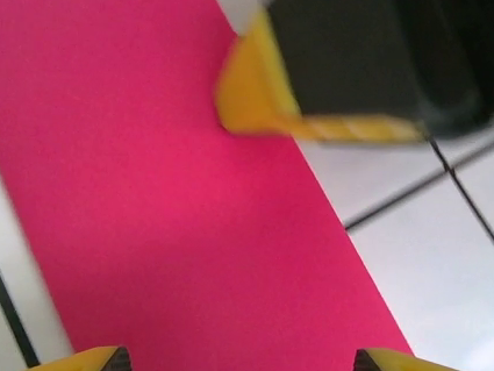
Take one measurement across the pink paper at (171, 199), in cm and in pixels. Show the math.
Physical size ≈ 11.2 cm
Edge pixels: (37, 259), (294, 144)
Size in the image = √((294 − 37)² + (259 − 144)²) = 282 px
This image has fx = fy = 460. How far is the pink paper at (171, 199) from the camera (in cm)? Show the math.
Depth = focal length × physical size / size in the image = 460 × 11.2 / 282 = 18.3 cm
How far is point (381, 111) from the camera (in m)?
0.117
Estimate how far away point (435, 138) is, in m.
0.143
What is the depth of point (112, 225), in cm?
16.5
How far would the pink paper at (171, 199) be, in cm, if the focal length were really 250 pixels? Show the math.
Depth = focal length × physical size / size in the image = 250 × 11.2 / 282 = 9.9 cm
